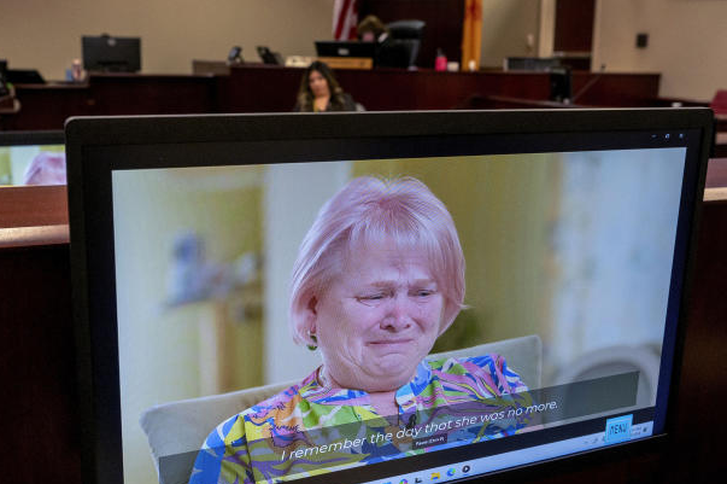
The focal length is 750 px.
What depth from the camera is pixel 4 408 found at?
72 centimetres

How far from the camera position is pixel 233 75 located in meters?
5.05

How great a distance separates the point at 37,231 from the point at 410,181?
0.35m

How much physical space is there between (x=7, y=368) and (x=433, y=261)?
413 millimetres

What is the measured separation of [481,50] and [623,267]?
23.9ft

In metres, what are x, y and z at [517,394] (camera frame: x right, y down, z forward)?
(0.16, 0.15, 0.77)

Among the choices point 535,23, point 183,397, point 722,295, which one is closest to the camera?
point 183,397

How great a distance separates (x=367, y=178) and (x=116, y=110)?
5.49m

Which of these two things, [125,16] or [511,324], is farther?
[125,16]

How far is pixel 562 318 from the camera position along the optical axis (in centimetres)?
77

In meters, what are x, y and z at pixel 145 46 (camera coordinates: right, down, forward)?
(-2.22, -1.99, 7.56)

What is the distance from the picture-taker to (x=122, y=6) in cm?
741

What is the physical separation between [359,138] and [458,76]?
4659 mm

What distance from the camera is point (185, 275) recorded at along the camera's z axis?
1.98ft

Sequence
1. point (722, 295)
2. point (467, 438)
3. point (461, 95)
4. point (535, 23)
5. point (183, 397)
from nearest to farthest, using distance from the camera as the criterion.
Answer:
1. point (183, 397)
2. point (467, 438)
3. point (722, 295)
4. point (461, 95)
5. point (535, 23)

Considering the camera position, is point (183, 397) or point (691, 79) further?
point (691, 79)

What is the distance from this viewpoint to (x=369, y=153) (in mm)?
643

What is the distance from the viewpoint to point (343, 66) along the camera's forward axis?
5.10 m

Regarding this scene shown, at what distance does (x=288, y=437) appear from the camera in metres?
0.68

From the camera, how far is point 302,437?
690mm

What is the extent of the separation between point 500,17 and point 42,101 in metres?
4.43

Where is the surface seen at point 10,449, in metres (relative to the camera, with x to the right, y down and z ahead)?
(-0.34, 0.20, 0.73)
